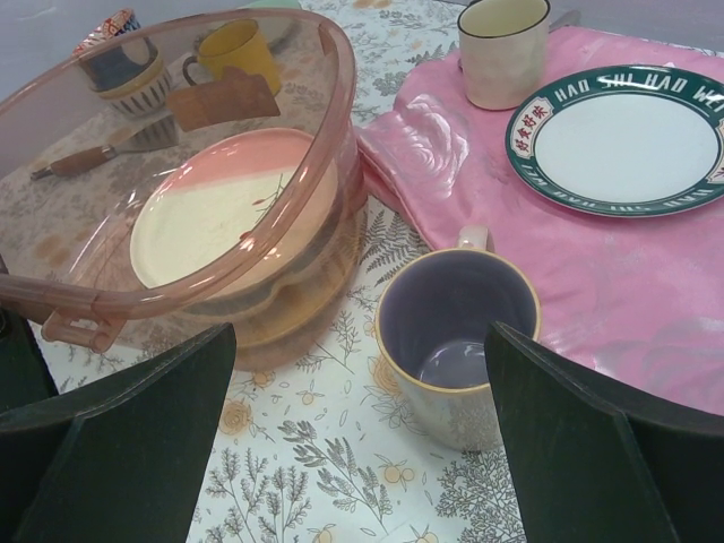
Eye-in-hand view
Distance from camera: which is greater, the point at (375, 460) or the point at (125, 506)? Answer in JSON. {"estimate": "point at (375, 460)"}
When you look at this photo, can you tell me which of the two, the point at (376, 239) or the point at (669, 367), is positioned farther away from the camera that took it? Answer in JSON. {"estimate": "point at (376, 239)"}
For this image, determine the depth of the point at (606, 200). Give it in meters. Answer in JSON. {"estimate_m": 0.372}
